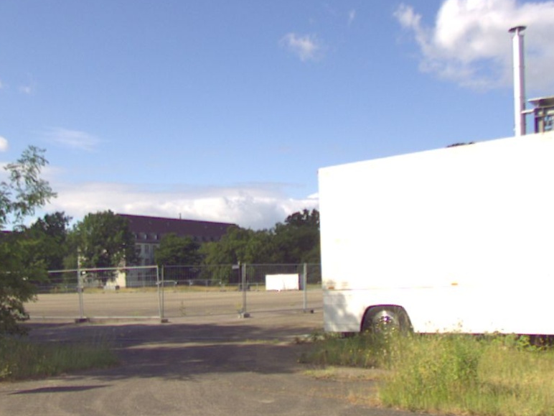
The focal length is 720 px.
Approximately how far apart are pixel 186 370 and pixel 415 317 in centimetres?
446

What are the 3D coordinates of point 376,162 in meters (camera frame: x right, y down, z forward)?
(1.84, -0.81, 14.53)

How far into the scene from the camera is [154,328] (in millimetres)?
23530

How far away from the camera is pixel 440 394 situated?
8162 mm

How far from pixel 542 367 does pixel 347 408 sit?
3813mm

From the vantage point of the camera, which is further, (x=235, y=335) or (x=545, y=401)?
(x=235, y=335)

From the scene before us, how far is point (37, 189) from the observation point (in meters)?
13.3

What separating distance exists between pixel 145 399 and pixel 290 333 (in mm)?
12349

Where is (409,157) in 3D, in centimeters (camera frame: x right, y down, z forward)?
(239, -88, 1419)

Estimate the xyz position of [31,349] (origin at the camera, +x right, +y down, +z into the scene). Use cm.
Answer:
(-447, 250, 1246)

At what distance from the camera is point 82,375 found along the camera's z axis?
11.5 metres

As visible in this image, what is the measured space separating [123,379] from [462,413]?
206 inches

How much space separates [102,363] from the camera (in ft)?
40.6

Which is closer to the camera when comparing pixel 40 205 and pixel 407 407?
pixel 407 407

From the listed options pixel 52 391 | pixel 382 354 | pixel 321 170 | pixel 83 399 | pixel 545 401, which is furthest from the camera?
pixel 321 170

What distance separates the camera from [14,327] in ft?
40.2

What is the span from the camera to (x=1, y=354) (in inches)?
445

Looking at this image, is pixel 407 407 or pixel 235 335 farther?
pixel 235 335

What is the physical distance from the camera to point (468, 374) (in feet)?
27.3

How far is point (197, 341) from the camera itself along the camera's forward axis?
18.3m

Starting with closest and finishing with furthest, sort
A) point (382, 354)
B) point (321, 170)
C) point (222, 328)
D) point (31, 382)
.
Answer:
1. point (31, 382)
2. point (382, 354)
3. point (321, 170)
4. point (222, 328)

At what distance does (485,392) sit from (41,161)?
29.0 feet

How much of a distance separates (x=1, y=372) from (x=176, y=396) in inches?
129
